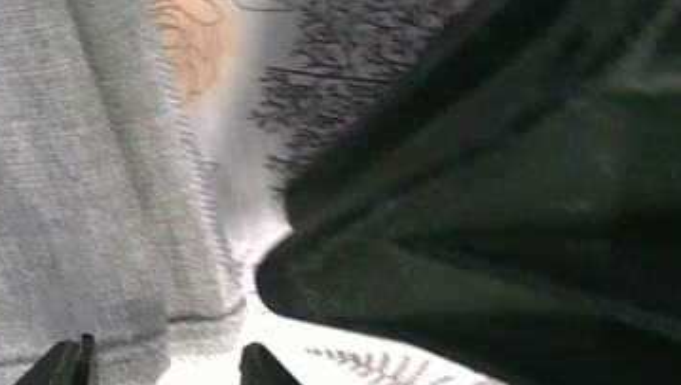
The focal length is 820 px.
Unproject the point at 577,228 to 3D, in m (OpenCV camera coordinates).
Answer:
(0.033, 0.006, 0.127)

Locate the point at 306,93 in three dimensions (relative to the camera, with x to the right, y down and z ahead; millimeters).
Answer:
(-8, -20, 167)

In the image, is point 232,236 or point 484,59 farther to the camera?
point 232,236

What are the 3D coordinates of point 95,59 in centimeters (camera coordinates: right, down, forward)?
(-4.5, -2.5, 14.7)

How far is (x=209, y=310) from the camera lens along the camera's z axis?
18.2cm

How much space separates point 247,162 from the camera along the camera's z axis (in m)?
0.169

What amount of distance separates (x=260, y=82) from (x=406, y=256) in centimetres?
4.8

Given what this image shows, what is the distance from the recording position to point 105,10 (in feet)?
0.472

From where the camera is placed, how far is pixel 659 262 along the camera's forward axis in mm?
124

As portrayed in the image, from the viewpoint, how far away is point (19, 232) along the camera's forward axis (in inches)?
6.15

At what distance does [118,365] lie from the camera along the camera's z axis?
0.179m

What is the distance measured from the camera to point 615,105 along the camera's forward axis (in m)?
0.111

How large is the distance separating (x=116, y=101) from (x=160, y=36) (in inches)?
0.58

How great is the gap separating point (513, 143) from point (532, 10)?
0.026 metres

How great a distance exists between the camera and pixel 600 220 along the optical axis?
0.410 feet

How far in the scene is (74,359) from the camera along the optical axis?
4.80 inches

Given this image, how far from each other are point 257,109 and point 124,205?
3.3 cm

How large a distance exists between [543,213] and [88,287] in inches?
3.68

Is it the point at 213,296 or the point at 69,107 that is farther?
the point at 213,296

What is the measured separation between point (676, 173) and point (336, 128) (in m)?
0.072
